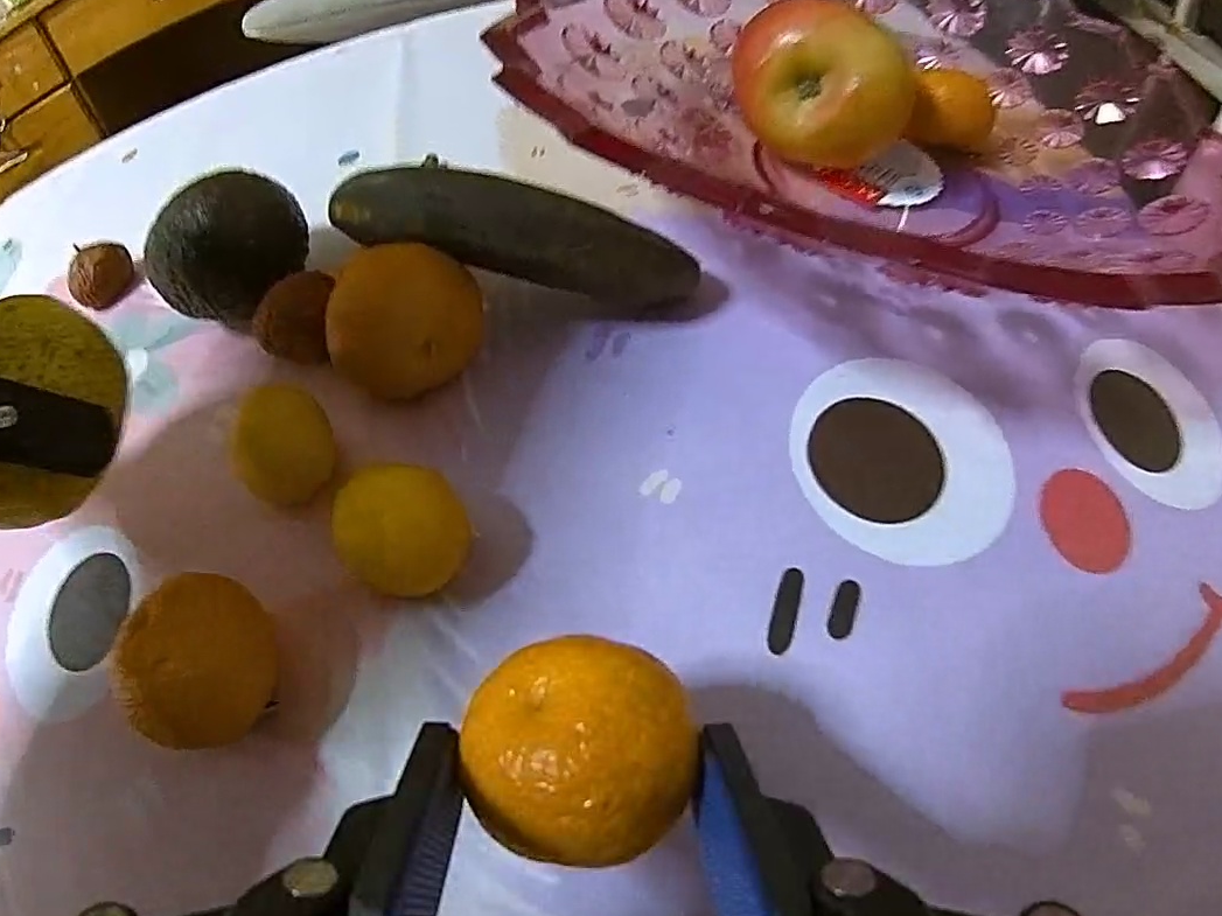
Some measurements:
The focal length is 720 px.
If you cut out the apple and the dark green cucumber and pasted them in a row keeping their left-to-right order, which would be leftmost, the dark green cucumber or the apple?
A) the dark green cucumber
B) the apple
Answer: A
If the camera faces along -z, as in OpenGL, which would have the larger z coordinate, the apple or the mandarin @ 580,752?
A) the apple
B) the mandarin
Answer: B
Which of the two gets the smaller horizontal pixel coordinate, the avocado or the dark green cucumber?
A) the dark green cucumber
B) the avocado
Answer: B
If the picture were mirrored horizontally, on which side of the avocado would the small orange @ 954,104 show up, right or left?
A) right
B) left
Answer: B
In pixel coordinates with the origin at the top-left and y increasing downward, which has the smaller y value: the apple or the mandarin @ 580,752?
A) the mandarin
B) the apple
Answer: B
If the apple were shoved to the right across the picture, would it head toward the middle or the edge?
A) the middle
B) the edge
Answer: B
